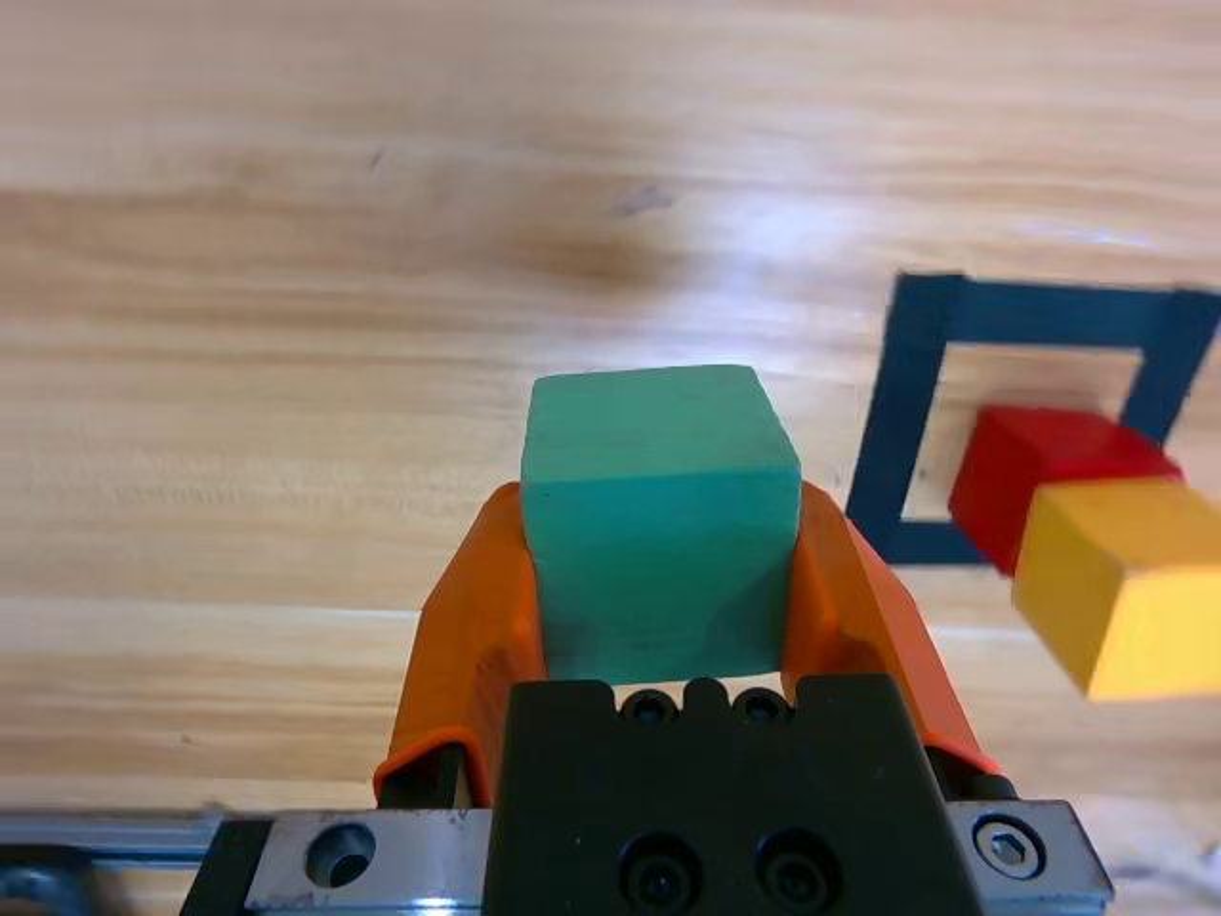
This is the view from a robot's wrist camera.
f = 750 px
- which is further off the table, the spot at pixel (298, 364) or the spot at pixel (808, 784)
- The spot at pixel (808, 784) is higher.
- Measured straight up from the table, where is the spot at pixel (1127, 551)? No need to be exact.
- It's 7cm up.
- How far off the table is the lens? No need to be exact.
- It's 22cm up.
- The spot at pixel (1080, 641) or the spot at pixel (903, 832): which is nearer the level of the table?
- It's the spot at pixel (1080, 641).
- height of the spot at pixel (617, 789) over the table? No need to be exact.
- Its height is 17cm.
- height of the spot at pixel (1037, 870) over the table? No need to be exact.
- It's 17cm up.
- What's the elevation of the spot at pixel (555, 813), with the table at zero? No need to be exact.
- It's 17cm up.
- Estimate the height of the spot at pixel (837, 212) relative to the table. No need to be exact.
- It's 0cm up.
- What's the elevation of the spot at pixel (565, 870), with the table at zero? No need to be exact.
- It's 18cm up.
